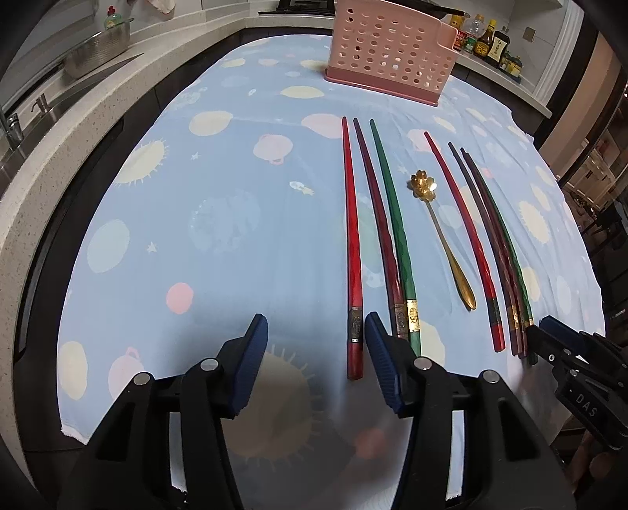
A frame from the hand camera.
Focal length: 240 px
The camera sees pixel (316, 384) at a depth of 114 mm.
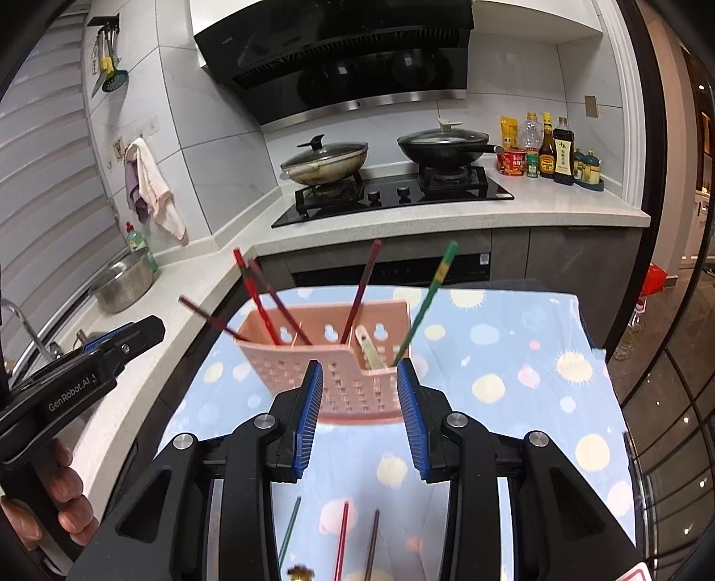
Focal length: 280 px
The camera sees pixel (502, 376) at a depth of 338 mm.
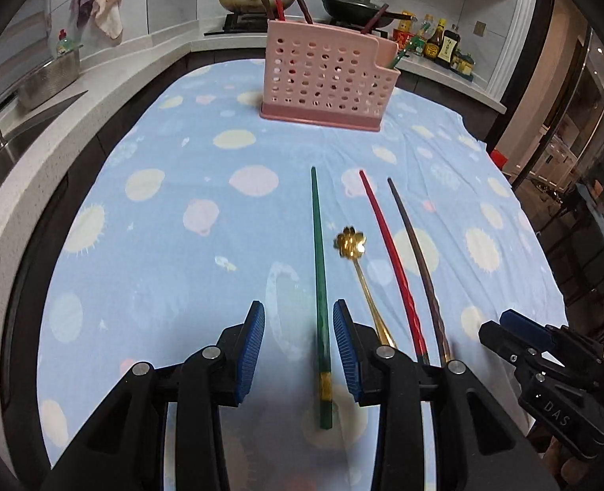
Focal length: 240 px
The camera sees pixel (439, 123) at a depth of 427 mm.
